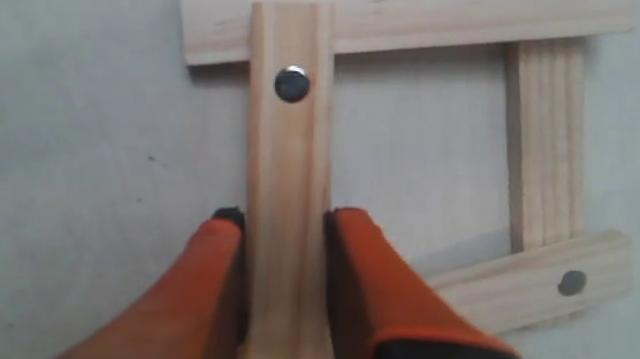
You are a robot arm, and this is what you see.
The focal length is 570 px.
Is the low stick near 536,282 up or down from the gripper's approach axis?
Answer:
down
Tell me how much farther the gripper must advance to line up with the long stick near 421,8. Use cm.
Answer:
2.6 centimetres
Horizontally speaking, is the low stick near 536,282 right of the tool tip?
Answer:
yes
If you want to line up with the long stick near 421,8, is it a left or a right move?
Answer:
right
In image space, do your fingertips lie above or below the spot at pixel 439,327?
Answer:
above
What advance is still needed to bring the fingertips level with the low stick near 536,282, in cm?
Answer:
2.4 centimetres
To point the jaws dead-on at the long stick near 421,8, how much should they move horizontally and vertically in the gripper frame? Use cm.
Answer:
3.0 centimetres to the right and 4.6 centimetres up
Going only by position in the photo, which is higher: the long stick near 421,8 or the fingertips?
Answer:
the long stick near 421,8
